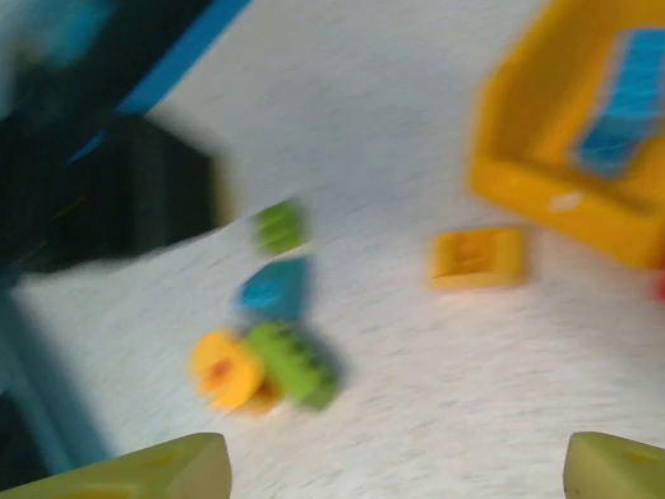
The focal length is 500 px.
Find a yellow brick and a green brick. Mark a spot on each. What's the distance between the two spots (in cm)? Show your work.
Yellow brick: pixel (481, 257), depth ≈ 30.3 cm
Green brick: pixel (280, 222), depth ≈ 37.6 cm
Offset across the image ≈ 14.1 cm
Depth offset = 37.6 − 30.3 = 7.3 cm
Straight-line distance = √(offset across the image² + depth offset²) = √(14.1² + 7.3²) = 15.9 cm
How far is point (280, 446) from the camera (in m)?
0.324
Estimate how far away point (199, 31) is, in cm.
57.6
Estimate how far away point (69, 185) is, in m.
0.185
